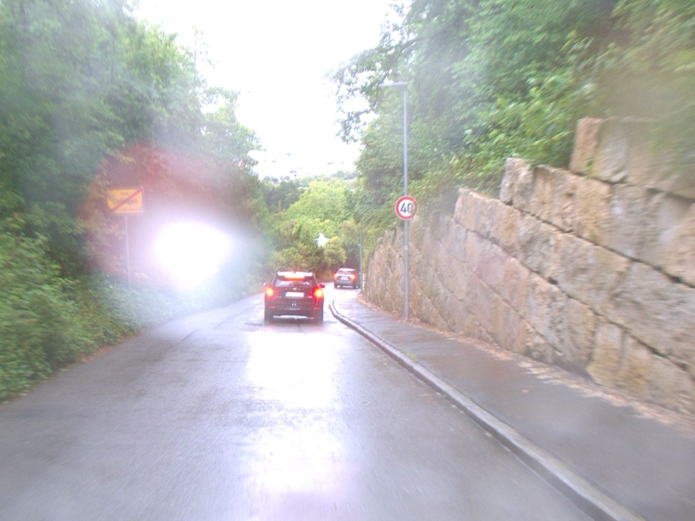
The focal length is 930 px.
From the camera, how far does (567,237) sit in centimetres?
1218

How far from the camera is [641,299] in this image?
9.68 metres

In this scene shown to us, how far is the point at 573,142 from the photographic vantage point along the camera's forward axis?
12.6m

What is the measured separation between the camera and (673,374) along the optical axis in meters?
8.79

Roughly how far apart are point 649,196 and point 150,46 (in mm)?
14565

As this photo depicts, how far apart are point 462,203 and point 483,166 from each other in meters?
0.86

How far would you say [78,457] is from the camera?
731cm

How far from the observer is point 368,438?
27.1 feet

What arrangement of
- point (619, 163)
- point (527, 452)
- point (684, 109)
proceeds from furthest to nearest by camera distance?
point (619, 163)
point (684, 109)
point (527, 452)

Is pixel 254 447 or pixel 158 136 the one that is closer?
pixel 254 447

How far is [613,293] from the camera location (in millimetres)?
10414

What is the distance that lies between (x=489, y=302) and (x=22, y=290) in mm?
8112

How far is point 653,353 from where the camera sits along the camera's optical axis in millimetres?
9308

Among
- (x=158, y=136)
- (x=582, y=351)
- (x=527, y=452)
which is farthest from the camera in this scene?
(x=158, y=136)

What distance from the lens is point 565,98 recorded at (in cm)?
1250

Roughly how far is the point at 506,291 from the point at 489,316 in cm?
118

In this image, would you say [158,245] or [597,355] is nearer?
[597,355]

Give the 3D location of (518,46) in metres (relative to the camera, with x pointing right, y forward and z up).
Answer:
(3.71, 20.37, 4.41)

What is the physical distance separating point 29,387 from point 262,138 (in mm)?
36241

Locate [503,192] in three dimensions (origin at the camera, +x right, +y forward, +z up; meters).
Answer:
(2.67, 16.11, 1.10)

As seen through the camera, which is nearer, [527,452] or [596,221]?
[527,452]

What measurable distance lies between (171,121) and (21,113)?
8.70 meters

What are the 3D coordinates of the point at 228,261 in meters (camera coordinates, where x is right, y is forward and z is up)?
(-5.60, 43.58, -0.06)
